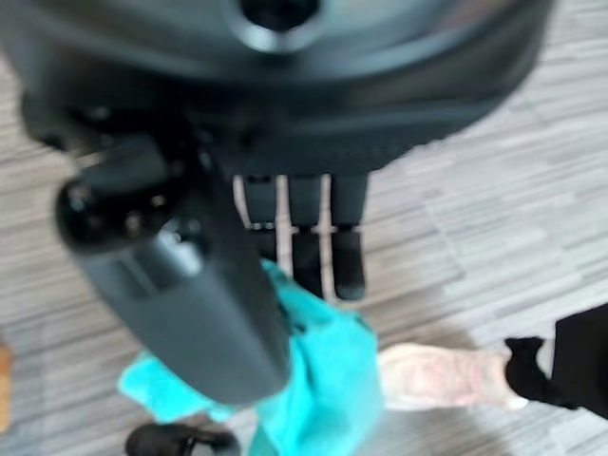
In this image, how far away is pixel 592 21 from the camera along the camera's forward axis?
889 millimetres

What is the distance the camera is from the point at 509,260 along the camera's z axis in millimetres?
628

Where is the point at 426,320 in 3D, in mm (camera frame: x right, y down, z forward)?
(253, 171, 589)

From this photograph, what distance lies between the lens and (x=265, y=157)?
0.231 feet

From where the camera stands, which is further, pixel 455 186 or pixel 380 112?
pixel 455 186

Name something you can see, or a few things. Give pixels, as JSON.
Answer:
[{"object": "teal fabric", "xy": [314, 380]}, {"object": "patterned shoe", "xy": [437, 376]}]

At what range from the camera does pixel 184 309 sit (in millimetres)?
64

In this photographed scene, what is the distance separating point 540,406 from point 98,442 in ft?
2.740

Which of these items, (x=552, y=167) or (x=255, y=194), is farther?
(x=552, y=167)

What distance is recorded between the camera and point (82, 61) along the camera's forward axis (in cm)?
4.4

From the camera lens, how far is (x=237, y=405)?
0.097m

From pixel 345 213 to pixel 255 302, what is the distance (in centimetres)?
7.4

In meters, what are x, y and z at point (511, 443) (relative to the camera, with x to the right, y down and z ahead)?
(0.400, 0.394, 0.544)

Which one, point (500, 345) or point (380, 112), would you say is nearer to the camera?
point (380, 112)

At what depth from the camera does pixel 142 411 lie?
52.2 cm

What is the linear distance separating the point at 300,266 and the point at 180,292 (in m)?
0.085

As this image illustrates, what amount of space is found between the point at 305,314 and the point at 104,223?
0.082 metres

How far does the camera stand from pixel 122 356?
1.834ft
